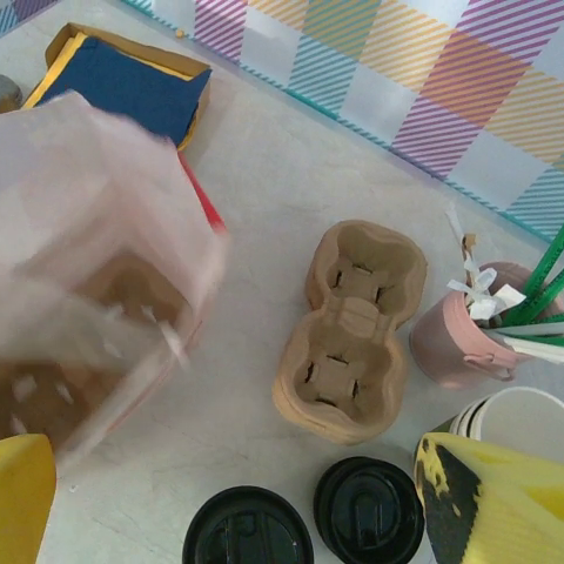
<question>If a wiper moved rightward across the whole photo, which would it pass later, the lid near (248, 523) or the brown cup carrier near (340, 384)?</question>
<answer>the brown cup carrier</answer>
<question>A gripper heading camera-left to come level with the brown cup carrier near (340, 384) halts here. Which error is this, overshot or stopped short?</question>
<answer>overshot</answer>
